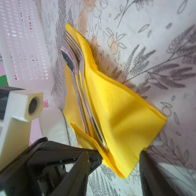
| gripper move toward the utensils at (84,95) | 4.5 centimeters to the left, 1.1 centimeters up, 9.1 centimeters forward. |
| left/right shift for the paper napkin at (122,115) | 0.9 centimeters to the right. |
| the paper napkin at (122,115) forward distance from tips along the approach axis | 2.1 centimeters. |
